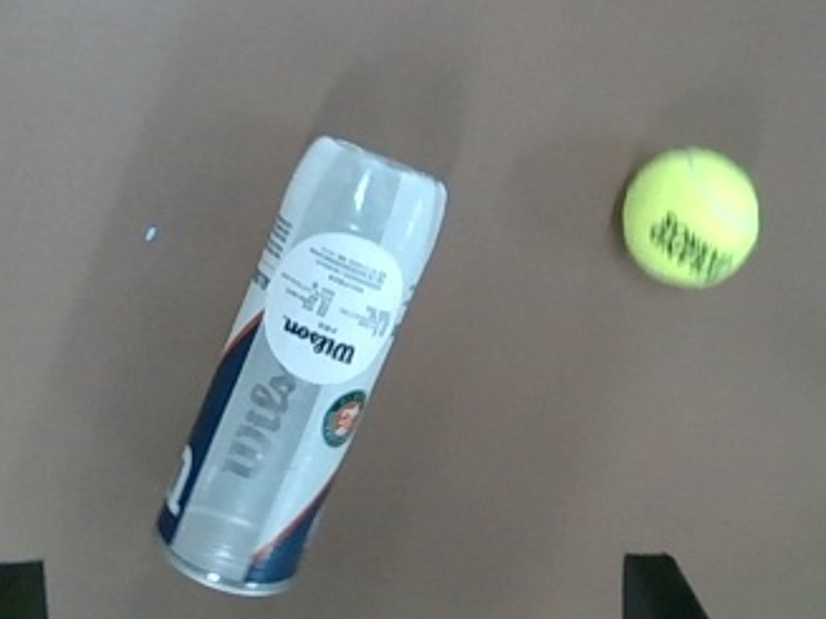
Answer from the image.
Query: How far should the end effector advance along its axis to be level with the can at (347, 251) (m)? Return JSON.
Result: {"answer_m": 0.278}
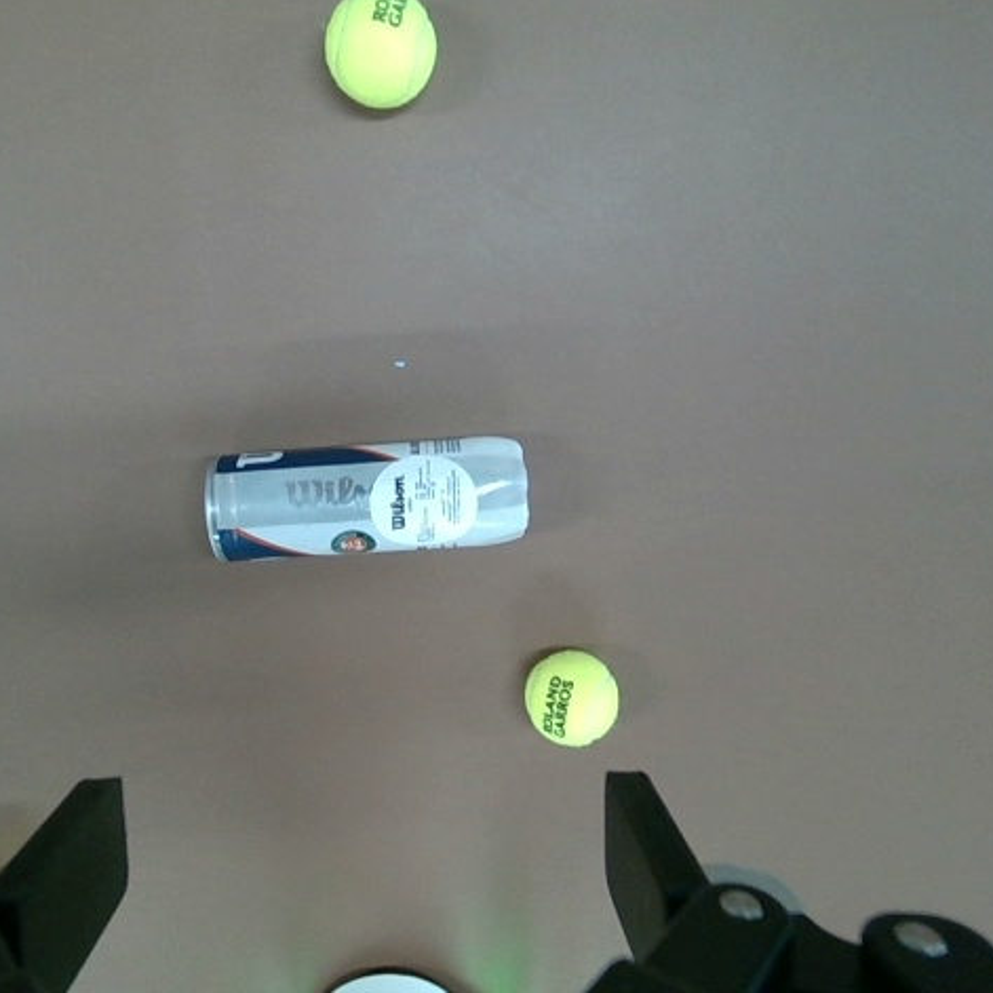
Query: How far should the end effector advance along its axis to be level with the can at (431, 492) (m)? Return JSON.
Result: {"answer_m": 0.371}
